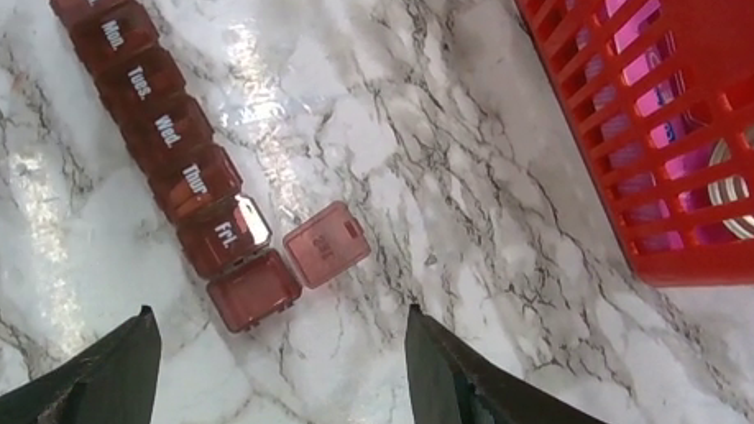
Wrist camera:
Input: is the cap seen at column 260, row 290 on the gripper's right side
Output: Nope
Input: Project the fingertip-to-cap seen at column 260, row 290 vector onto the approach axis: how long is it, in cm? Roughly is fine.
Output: 9
